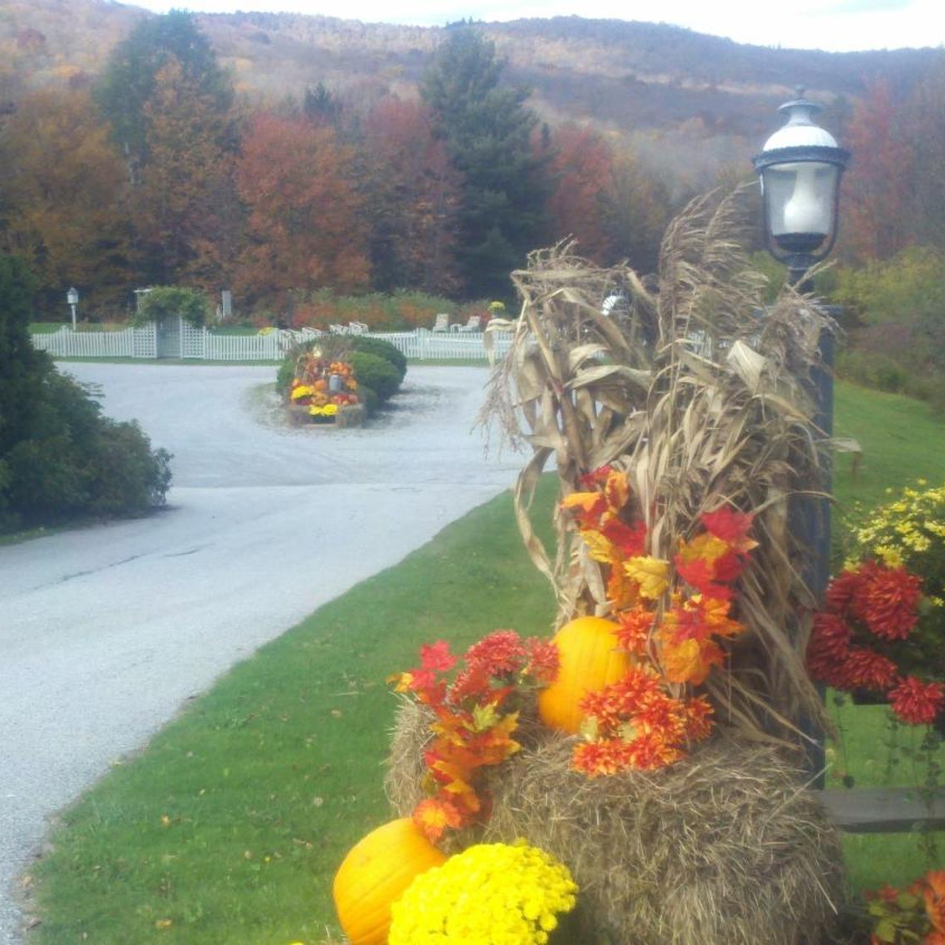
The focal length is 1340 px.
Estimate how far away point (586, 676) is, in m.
3.943
